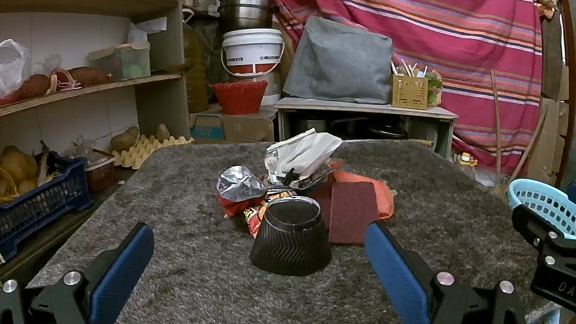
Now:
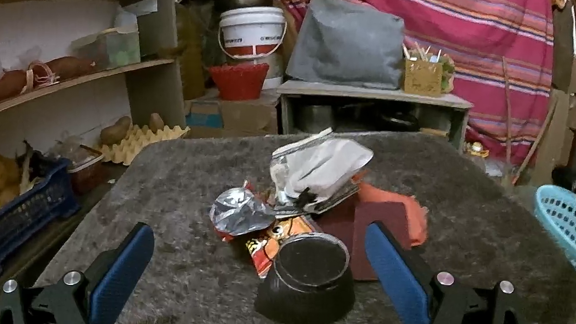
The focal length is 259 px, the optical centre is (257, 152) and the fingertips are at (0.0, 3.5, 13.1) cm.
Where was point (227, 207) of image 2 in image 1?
[230, 182]
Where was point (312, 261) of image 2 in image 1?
[293, 213]
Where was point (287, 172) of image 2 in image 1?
[278, 161]
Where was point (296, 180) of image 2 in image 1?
[284, 164]
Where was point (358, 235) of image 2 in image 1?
[335, 208]
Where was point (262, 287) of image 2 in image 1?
[255, 242]
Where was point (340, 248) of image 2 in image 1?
[315, 206]
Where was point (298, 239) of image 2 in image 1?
[283, 201]
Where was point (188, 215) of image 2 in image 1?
[195, 200]
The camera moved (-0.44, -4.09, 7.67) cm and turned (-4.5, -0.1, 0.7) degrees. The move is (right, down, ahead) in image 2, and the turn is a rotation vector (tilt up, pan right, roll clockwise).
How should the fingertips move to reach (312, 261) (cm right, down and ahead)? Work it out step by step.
Match in image 1: (293, 213)
Lens distortion: too large to triangulate
Depth by eye: about 17.3 cm
Right of the camera: about 4.0 cm
Down from the camera: about 7.9 cm
Offset = (right, down, depth) - fingertips = (4.0, 7.9, 17.3) - (0.0, 3.5, 13.1) = (4.0, 4.4, 4.2) cm
Between the fingers? no
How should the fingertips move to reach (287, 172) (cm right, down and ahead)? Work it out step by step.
Match in image 1: (278, 161)
Lens distortion: small
Corrected for the turn = (278, 161) rotated by (4.5, 0.1, -0.7) degrees = (278, 140)
Shift in y = 140 - 172 = -32 px
Pixels from centre = 140 - 152 = -12 px
Depth = (focal length * move down - pixels from centre * move ahead) / shift = (259 * (-4.09) - (-12) * 7.67) / (-32) = (-1059.31 - (-92.04)) / (-32) = -967.27 / (-32) = 30.2 cm
Right of the camera = (x - centre x) * depth / focal length = (287 - 257) * 30.2 / 259 = 3.5 cm
Down from the camera = (y - centre y) * depth / focal length = (172 - 152) * 30.2 / 259 = 2.3 cm
Offset = (right, down, depth) - fingertips = (3.5, 2.3, 30.2) - (0.0, 3.5, 13.1) = (3.5, -1.2, 17.1) cm
Between the fingers? no
